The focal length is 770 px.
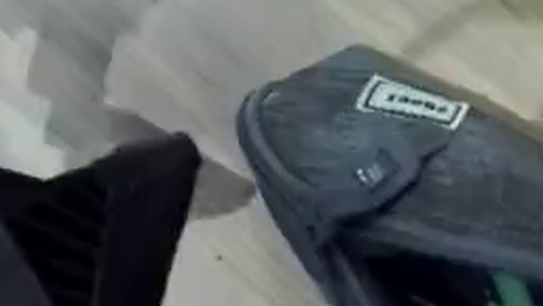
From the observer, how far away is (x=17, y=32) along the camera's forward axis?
1.245 feet

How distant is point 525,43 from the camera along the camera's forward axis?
29.0 cm

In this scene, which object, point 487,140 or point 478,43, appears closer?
point 487,140

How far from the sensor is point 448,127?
25.3cm

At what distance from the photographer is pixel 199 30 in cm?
34.3

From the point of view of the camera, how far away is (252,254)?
1.134ft

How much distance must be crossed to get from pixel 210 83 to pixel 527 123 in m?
0.137

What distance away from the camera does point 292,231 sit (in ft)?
0.827

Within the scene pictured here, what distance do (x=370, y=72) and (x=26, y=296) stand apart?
0.179 m

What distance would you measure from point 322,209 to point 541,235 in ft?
0.207

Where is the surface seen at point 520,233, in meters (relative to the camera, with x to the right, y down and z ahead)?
(0.070, 0.023, 0.213)

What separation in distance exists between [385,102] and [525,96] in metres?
0.064

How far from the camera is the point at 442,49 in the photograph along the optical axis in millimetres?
303

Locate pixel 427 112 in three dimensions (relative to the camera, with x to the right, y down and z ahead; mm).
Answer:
(54, -14, 263)

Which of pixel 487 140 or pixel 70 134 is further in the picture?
pixel 70 134

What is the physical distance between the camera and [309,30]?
324mm

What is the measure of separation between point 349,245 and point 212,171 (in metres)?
0.128

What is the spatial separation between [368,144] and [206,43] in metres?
0.126

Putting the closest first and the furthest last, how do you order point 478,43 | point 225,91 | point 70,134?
point 478,43 → point 225,91 → point 70,134

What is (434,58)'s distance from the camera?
1.001 feet

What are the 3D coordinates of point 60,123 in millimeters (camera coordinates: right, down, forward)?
(-97, -15, 376)

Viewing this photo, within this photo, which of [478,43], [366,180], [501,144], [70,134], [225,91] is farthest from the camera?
[70,134]
